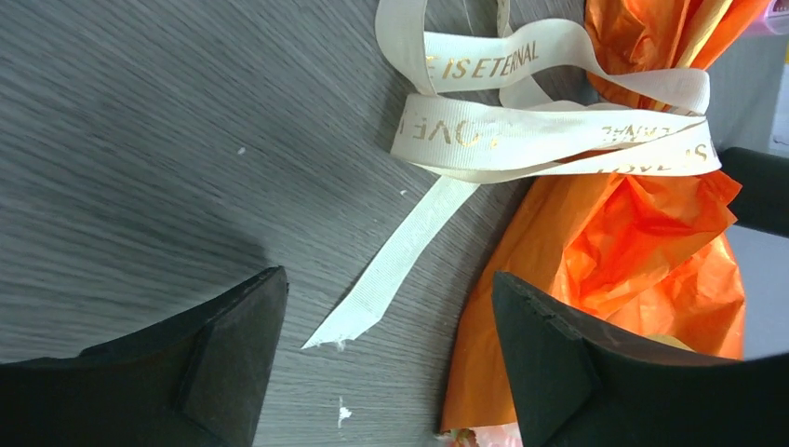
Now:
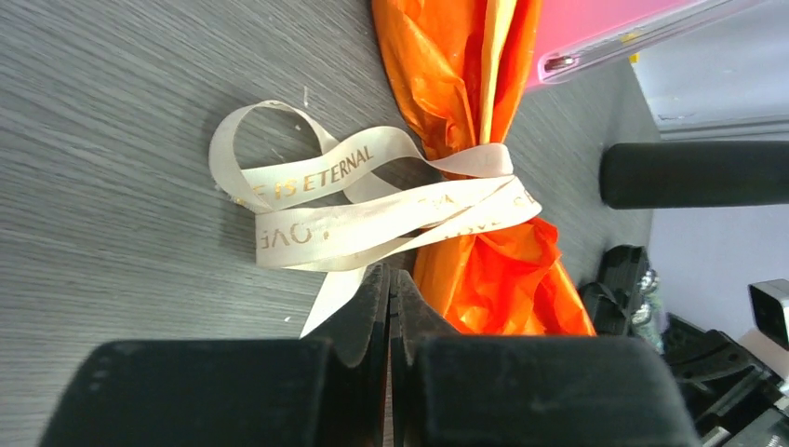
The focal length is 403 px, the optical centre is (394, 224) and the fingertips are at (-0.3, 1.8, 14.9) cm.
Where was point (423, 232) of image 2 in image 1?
[577, 159]
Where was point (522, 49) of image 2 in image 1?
out of view
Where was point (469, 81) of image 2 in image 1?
out of view
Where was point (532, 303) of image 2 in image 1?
[668, 271]
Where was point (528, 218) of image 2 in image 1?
[704, 172]
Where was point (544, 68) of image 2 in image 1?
[774, 4]
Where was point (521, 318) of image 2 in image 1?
[643, 283]
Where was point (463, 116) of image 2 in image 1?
[670, 28]
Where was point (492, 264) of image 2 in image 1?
[623, 211]
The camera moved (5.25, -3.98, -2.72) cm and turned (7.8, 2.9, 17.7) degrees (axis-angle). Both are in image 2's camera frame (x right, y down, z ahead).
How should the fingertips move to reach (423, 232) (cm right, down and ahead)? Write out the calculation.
Same point in image 1: (577, 159)
Lens distortion: small
With the camera's turn undone = (577, 159) rotated by (-7.8, -2.9, -17.7) degrees = (531, 167)
Disparity in x = 531 - 423 = 108 px
Pixels from centre = 531 - 394 = 137 px
Depth = (focal length × move right - pixels from centre × move ahead) / disparity = (403 × 5.25 - 137 × (-2.72)) / 108 = (2115.75 - (-372.64)) / 108 = 2488.39 / 108 = 23.0 cm
Right of the camera = (x - centre x) × depth / focal length = (423 - 394) × 23.0 / 403 = 1.7 cm
Down from the camera = (y - centre y) × depth / focal length = (232 - 224) × 23.0 / 403 = 0.5 cm
From the fingertips = (right, down, depth) - fingertips = (1.7, 0.5, 23.0) - (-0.3, 1.8, 14.9) = (2.0, -1.3, 8.1) cm
Would closing now pinch that exact spot? no
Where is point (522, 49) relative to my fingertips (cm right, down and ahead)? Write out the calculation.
Same point in image 1: out of view, so can't triangulate
Depth ≈ 23.0 cm
Right of the camera = (x - centre x) × depth / focal length = (522 - 394) × 23.0 / 403 = 7.3 cm
Down from the camera = (y - centre y) × depth / focal length = (49 - 224) × 23.0 / 403 = -10.0 cm
From the fingertips = (right, down, depth) - fingertips = (7.3, -10.0, 23.0) - (-0.3, 1.8, 14.9) = (7.6, -11.8, 8.1) cm
Would closing now pinch that exact spot? no
